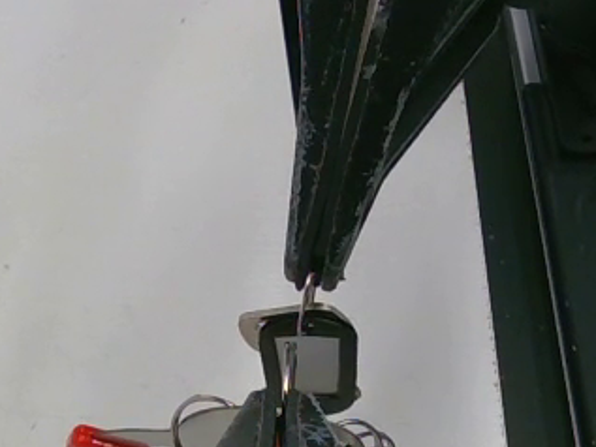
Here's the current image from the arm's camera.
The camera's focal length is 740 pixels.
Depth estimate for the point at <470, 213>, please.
Around 41.2 centimetres

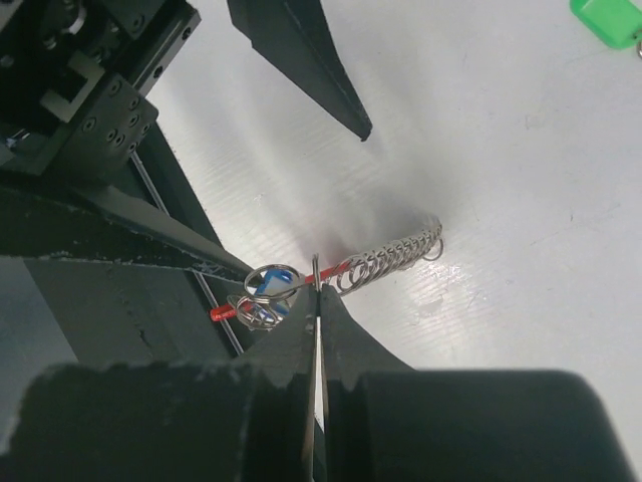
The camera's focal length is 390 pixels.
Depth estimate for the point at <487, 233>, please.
Around 26.3 centimetres

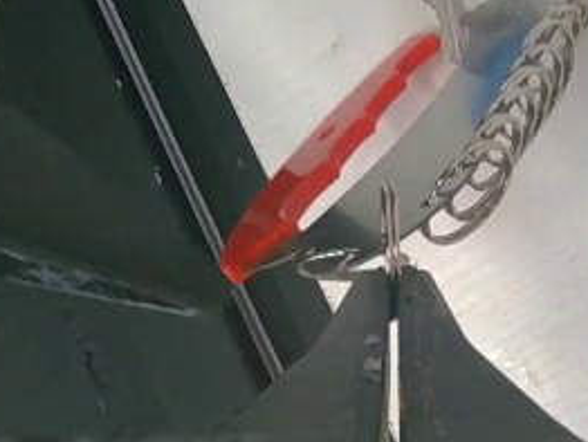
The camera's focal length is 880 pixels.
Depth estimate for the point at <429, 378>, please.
Around 9.5 centimetres

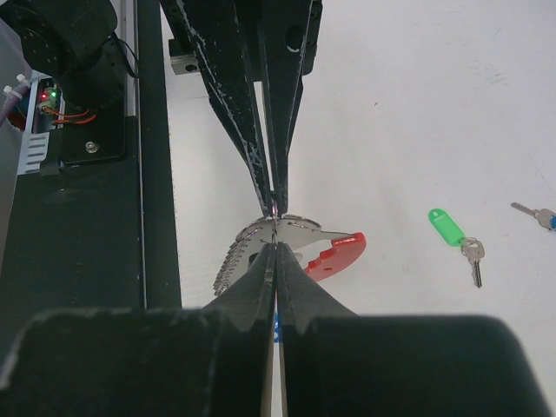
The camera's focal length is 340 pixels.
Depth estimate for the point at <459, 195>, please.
Around 39.6 centimetres

